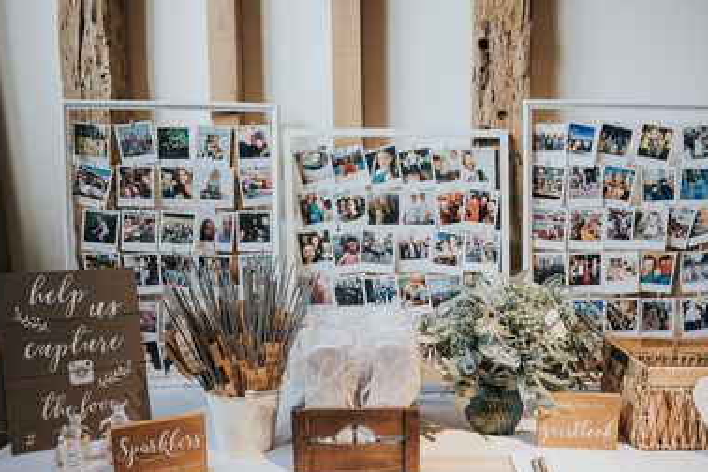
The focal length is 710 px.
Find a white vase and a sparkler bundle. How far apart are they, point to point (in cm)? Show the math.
White vase: pixel (244, 422), depth ≈ 141.8 cm
Sparkler bundle: pixel (235, 326), depth ≈ 140.2 cm
Difference in the image plane ≈ 19.1 cm
Depth difference = 141.8 - 140.2 = 1.6 cm
Straight-line distance = √(difference in the image plane² + depth difference²) = √(19.1² + 1.6²) = 19.2 cm
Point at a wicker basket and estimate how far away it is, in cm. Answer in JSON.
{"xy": [677, 377], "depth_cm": 140.1}
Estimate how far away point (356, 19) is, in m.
1.763
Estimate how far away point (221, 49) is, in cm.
177.5
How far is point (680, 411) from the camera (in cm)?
142.9
